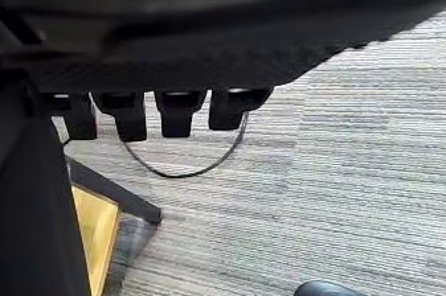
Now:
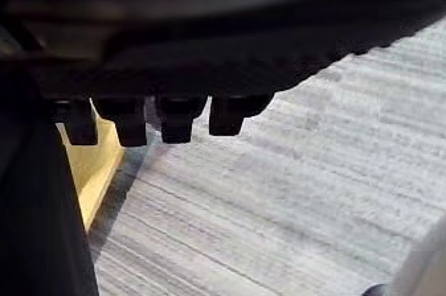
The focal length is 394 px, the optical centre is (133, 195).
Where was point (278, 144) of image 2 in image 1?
[257, 209]
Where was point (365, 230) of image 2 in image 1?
[359, 277]
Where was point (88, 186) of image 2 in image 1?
hidden
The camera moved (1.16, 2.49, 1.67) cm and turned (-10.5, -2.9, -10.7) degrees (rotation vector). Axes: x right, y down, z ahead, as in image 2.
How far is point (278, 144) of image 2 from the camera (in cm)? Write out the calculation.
Same point in image 1: (257, 209)
Lens distortion: small
Without the rotation = (257, 209) rotated by (10.5, 2.9, 10.7) degrees = (282, 162)
Parallax in y = 162 - 144 = 18 px
Pixels from centre = 162 - 195 = -33 px
Depth = (focal length * move down - pixels from centre * move ahead) / parallax = (394 * 2.49 - (-33) * 1.67) / 18 = (981.06 - (-55.11)) / 18 = 1036.17 / 18 = 57.6 cm
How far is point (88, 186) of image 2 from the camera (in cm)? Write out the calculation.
Same point in image 1: hidden, so can't triangulate
Estimated depth ~ 58.2 cm
